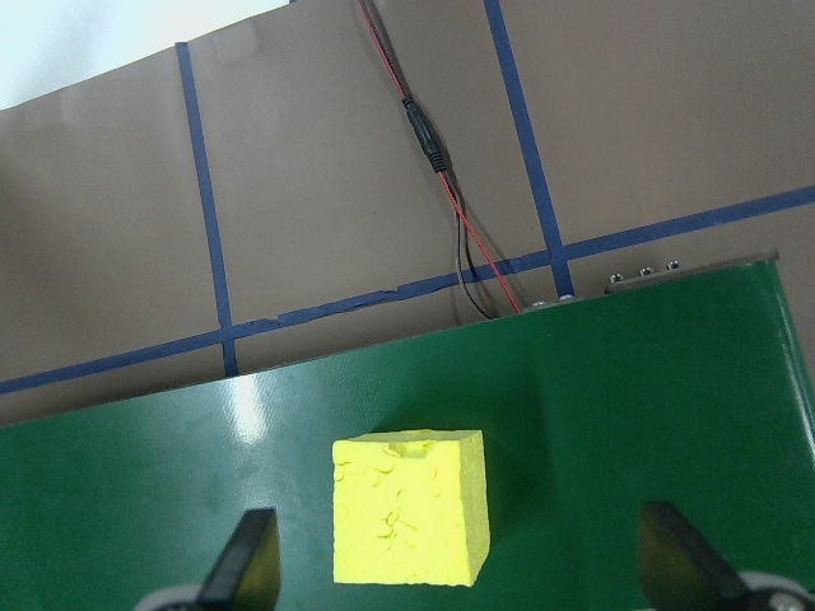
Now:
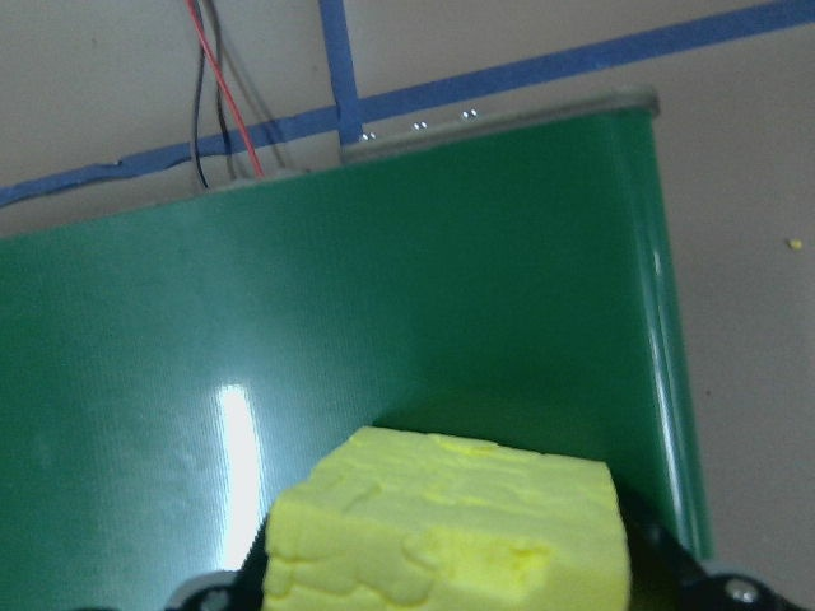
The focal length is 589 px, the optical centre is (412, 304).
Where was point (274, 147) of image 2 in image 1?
[507, 276]
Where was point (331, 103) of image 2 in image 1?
[545, 248]
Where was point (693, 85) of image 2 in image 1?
[775, 232]
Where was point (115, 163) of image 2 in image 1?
[395, 290]
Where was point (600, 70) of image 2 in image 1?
[717, 225]
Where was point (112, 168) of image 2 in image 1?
[393, 293]
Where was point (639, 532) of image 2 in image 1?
on the gripper
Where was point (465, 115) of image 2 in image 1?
[634, 253]
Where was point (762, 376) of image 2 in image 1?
out of view
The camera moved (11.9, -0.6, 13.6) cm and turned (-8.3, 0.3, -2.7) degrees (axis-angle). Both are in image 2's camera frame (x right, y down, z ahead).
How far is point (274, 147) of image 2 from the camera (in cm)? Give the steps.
Same point in image 1: (507, 276)
Lens distortion: small
Without the rotation = (507, 276) rotated by (8.3, -0.3, 2.7) degrees = (509, 194)
Shift in x = 509 - 274 = 235 px
Pixels from centre = 509 - 412 = 97 px
Depth = (focal length × move right - pixels from centre × move ahead) / shift = (589 × 11.9 - 97 × 13.6) / 235 = (7009.1 - 1319.2) / 235 = 5689.9 / 235 = 24.2 cm
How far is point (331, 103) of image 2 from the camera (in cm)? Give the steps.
Same point in image 1: (545, 248)
Lens distortion: small
Without the rotation = (545, 248) rotated by (8.3, -0.3, 2.7) degrees = (549, 167)
Shift in x = 549 - 331 = 218 px
Pixels from centre = 549 - 412 = 137 px
Depth = (focal length × move right - pixels from centre × move ahead) / shift = (589 × 11.9 - 137 × 13.6) / 218 = (7009.1 - 1863.2) / 218 = 5145.9 / 218 = 23.6 cm
